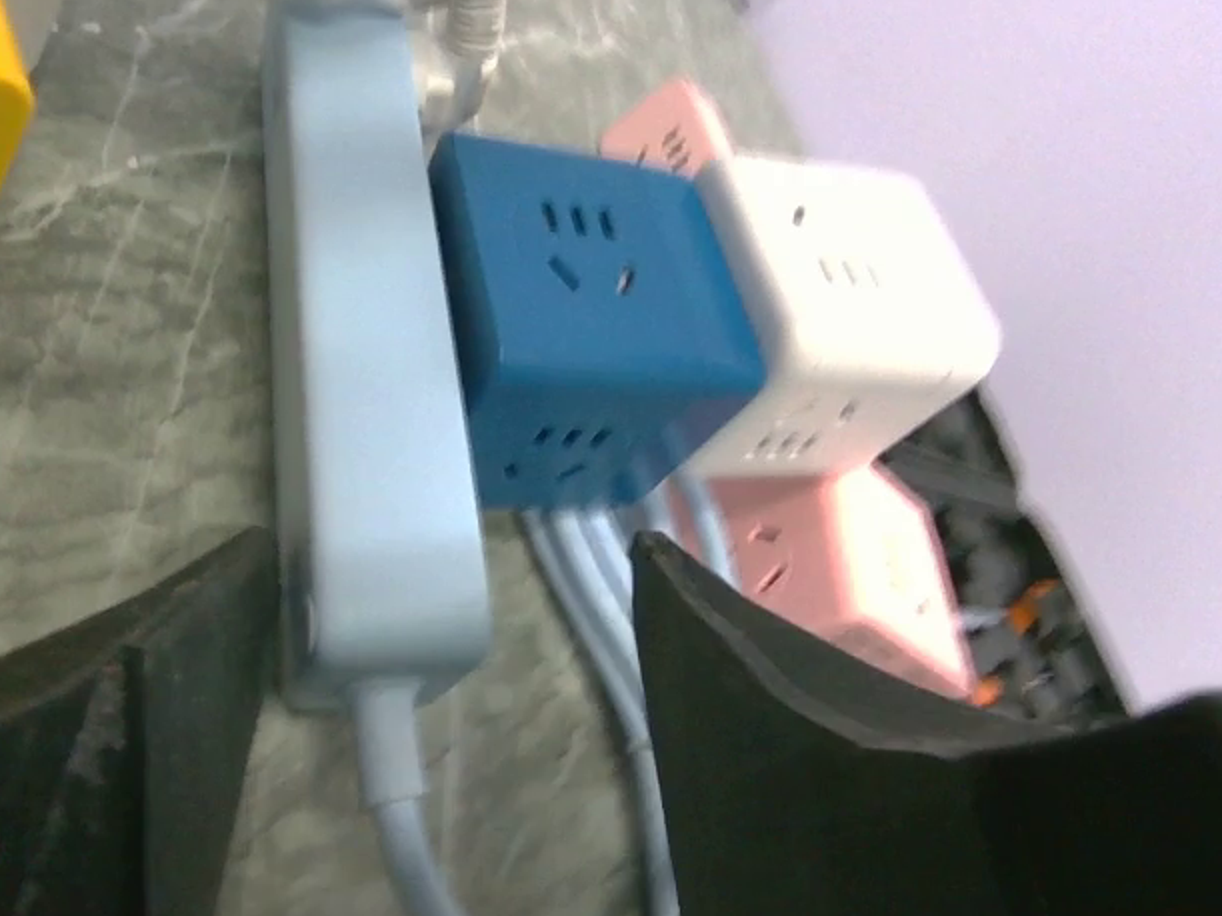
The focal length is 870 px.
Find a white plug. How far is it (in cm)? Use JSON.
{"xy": [867, 307], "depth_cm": 17.4}
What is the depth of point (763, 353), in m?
0.170
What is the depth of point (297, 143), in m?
0.166
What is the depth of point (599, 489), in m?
0.190
